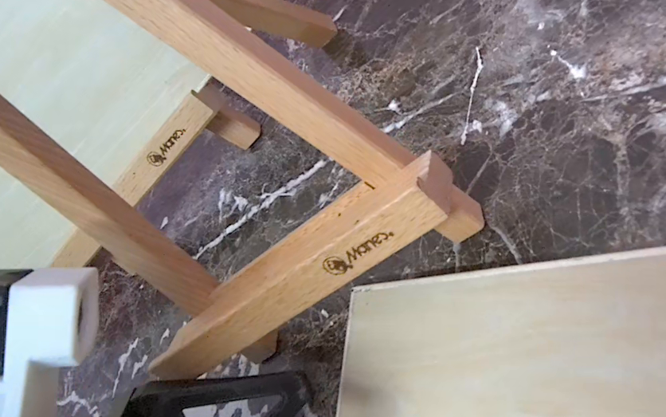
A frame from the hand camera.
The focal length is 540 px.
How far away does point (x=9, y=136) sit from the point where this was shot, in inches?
approx. 10.7 inches
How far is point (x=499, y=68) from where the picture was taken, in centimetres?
approx. 27.0 centimetres
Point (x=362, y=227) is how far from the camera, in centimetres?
approx. 22.7 centimetres
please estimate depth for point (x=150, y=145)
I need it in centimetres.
approx. 42.5 centimetres
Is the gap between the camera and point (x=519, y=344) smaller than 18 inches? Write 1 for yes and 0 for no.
1
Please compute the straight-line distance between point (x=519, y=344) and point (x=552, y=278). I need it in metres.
approx. 0.029 metres
